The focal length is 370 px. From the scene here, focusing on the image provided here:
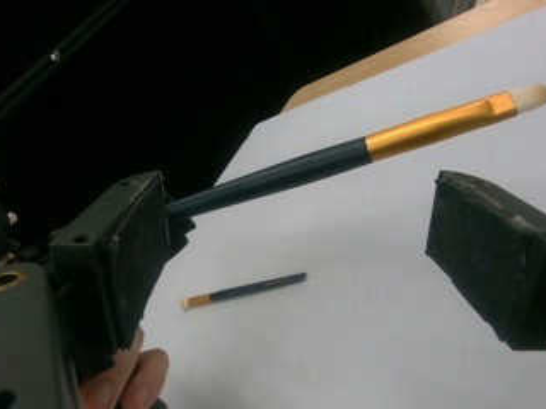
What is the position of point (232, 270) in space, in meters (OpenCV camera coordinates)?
(-0.038, 0.062, 0.352)

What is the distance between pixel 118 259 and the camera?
0.072 metres

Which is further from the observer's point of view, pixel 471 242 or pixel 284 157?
pixel 284 157

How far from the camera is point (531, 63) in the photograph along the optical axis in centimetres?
25.5

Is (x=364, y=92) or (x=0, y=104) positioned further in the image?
(x=0, y=104)

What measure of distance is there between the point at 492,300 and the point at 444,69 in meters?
0.302

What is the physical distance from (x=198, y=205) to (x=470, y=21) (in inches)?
15.80

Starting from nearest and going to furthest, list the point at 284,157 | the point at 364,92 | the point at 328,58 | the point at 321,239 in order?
the point at 321,239 < the point at 364,92 < the point at 284,157 < the point at 328,58

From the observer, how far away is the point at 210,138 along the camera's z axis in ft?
4.160

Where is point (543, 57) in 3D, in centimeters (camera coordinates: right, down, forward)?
(18.5, -10.1, 25.2)

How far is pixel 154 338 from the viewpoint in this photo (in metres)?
0.370

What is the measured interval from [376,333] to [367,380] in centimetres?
2.6

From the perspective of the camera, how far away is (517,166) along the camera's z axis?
8.25 inches

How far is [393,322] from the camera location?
0.200 metres

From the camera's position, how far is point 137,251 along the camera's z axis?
0.082 m

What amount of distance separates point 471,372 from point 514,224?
11.8 cm

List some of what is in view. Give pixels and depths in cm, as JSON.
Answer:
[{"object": "brush", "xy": [355, 150], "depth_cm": 10.1}]

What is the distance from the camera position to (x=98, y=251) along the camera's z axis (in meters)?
0.068
